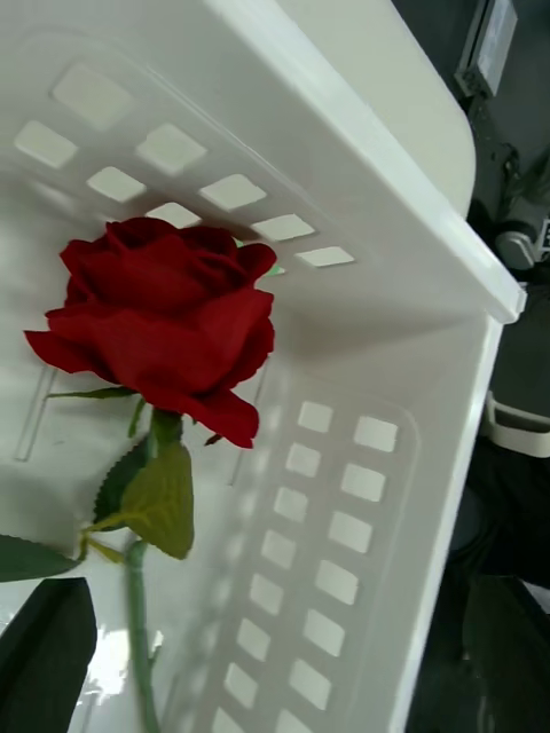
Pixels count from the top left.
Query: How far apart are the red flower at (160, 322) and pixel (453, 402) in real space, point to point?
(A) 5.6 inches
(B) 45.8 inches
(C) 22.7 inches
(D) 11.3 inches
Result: (A)
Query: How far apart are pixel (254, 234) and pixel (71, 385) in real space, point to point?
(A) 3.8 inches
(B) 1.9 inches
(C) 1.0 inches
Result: (A)
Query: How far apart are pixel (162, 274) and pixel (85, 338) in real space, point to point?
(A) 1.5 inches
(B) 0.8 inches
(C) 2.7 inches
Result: (A)
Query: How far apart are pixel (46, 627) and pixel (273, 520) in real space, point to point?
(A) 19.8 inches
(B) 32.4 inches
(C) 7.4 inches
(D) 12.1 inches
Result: (C)
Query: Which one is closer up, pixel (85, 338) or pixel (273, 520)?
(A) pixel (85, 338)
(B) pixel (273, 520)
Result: (A)
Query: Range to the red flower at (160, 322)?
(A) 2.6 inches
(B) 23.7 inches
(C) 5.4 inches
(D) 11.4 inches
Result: (C)
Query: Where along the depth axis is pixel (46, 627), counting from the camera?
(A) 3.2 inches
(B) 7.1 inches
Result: (A)
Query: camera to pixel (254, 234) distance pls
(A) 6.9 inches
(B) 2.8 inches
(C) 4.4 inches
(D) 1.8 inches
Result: (A)
